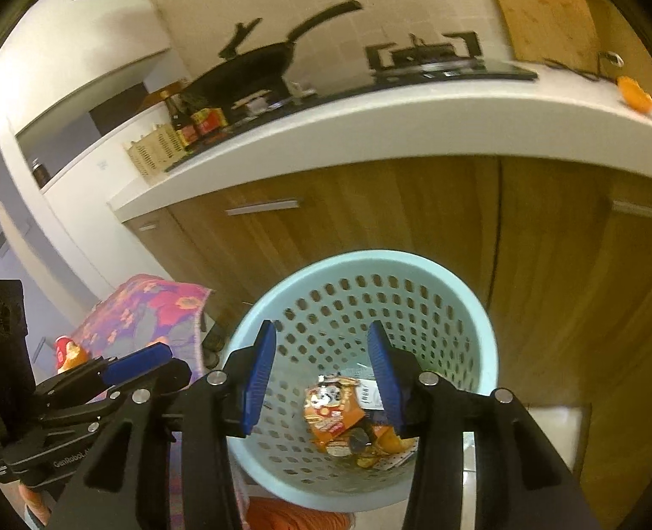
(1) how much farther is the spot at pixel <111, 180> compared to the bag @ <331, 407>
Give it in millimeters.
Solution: 323 millimeters
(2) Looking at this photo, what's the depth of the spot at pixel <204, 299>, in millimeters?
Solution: 352 millimeters
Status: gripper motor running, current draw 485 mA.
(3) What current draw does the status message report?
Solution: The reported current draw is 485 mA.
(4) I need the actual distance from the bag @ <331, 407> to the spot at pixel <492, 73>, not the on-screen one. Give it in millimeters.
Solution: 439 millimeters
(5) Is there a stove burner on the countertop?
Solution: Yes, there is
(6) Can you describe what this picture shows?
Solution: A gripper with blue-tipped jaws is held over a light blue perforated basket with snack packets in it, in a kitchen with wooden cabinets and a white countertop holding a pan and a stove.
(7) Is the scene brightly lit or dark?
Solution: Brightly lit
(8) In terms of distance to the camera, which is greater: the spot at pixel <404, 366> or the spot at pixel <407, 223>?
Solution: the spot at pixel <407, 223>
